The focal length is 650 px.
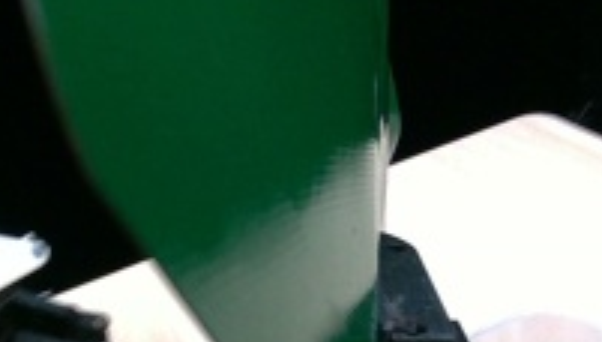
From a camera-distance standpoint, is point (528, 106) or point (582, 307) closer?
point (582, 307)

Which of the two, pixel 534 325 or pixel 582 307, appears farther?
pixel 582 307

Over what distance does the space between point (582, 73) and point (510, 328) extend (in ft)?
3.940

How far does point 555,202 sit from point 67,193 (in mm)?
669

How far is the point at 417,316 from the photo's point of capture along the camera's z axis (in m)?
0.077

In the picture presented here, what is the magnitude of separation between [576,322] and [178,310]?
287 millimetres

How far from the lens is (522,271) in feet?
1.471

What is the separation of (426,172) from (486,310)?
186mm

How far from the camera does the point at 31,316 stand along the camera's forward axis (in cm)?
31.8

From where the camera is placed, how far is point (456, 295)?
0.437 meters

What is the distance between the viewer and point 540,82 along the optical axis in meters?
1.297

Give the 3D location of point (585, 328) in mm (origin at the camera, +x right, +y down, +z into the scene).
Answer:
(123, 68, 280)

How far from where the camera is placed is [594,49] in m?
1.319

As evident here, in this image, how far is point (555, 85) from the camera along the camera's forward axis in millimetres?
1325

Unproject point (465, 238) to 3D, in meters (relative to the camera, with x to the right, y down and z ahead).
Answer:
(0.124, 0.051, 0.491)

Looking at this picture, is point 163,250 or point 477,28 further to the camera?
point 477,28

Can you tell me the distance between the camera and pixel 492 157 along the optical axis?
58.8 centimetres
